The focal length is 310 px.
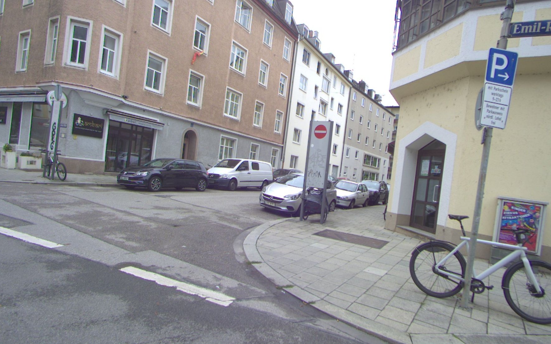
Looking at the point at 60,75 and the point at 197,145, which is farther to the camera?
the point at 197,145

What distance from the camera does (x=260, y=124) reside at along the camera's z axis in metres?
27.2

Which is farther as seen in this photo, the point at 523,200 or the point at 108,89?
the point at 108,89

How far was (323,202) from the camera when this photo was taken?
9.29 m

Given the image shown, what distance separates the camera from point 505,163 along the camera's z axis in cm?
635

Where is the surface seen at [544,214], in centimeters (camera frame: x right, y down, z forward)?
(513, 78, 572)

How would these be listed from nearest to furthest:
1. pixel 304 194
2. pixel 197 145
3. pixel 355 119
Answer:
1. pixel 304 194
2. pixel 197 145
3. pixel 355 119

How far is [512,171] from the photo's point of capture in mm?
6281

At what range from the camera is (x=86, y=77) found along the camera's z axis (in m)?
14.5

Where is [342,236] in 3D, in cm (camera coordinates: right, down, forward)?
(163, 151, 746)

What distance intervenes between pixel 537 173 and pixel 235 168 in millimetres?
13614

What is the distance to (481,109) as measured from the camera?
4336 mm

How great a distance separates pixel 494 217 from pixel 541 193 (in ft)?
3.03

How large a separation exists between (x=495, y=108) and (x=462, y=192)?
3.47m

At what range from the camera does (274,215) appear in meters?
10.4

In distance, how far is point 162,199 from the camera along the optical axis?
34.9 ft

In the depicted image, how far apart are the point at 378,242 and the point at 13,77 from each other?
20691 millimetres

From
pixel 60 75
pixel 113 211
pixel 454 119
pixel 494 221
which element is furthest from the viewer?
pixel 60 75

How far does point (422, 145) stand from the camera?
28.1 feet

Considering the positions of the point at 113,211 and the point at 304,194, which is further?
the point at 304,194

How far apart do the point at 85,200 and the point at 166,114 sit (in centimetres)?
1061

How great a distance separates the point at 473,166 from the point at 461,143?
56 centimetres

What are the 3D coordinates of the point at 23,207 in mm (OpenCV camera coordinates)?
(-5628, 765, 7085)
